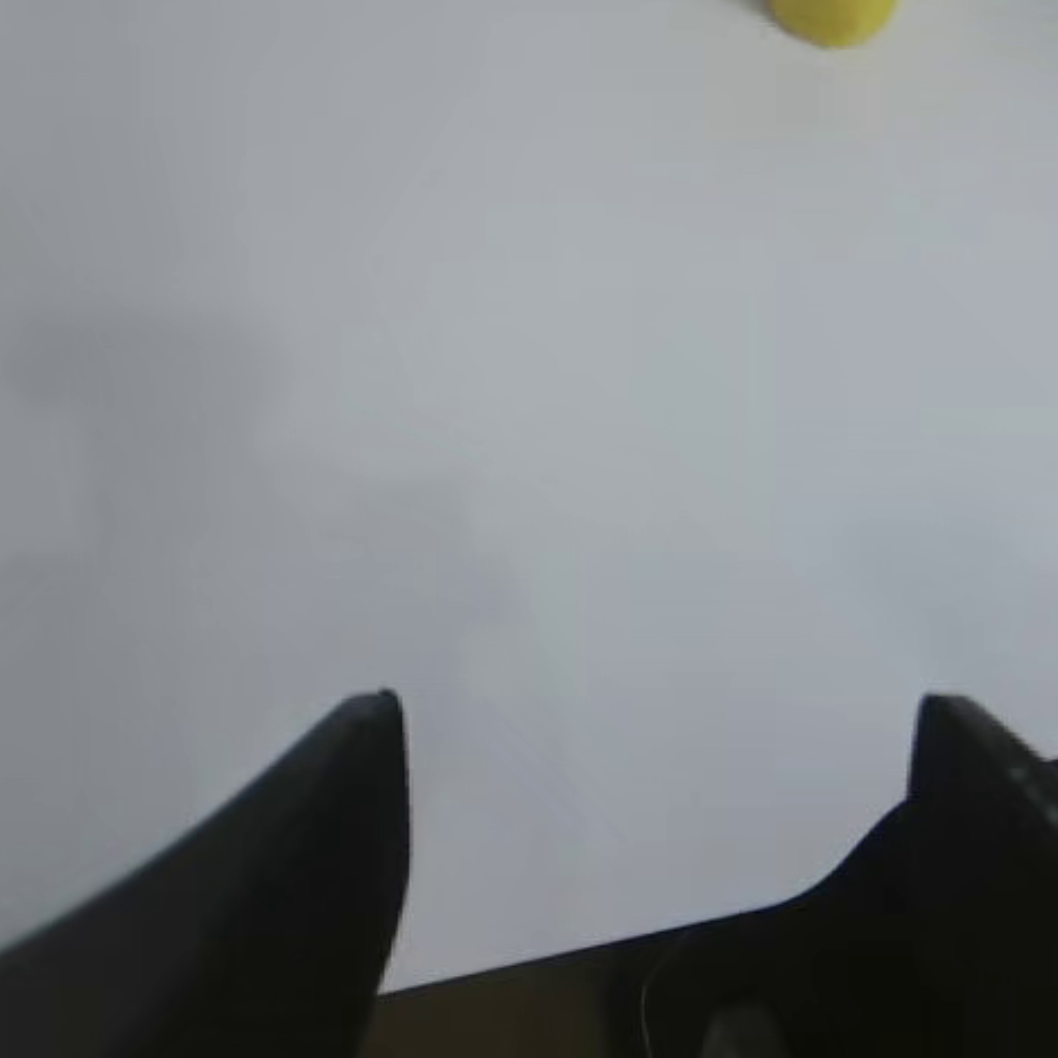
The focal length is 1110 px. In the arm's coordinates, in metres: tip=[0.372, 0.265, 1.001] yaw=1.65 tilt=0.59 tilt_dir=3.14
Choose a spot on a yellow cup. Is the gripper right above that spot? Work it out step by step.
Yellow cup: pixel (828, 7)
Going straight down, the gripper lands at: (600, 752)
Gap right in the picture ~ 0.071 m
Gap up in the picture ~ 0.243 m
Picture right, in the arm's axes = (cos(yaw), sin(yaw)) = (cos(1.65), sin(1.65)) = (-0.079, 0.997)
Picture up, in the arm's axes = (-sin(yaw), cos(yaw)) = (-0.997, -0.079)
Move = gap right * picture right + gap up * picture up = 0.071 * (-0.079, 0.997) + 0.243 * (-0.997, -0.079) = (-0.248, 0.052) m
Target = tip + move = (0.372, 0.265) + (-0.248, 0.052) = (0.124, 0.317) m
Distance to move = sqrt((-0.248)**2 + 0.052**2) = 0.253 m
Lined up (within 0.02 m)? 0.253 >= 0.02, so no
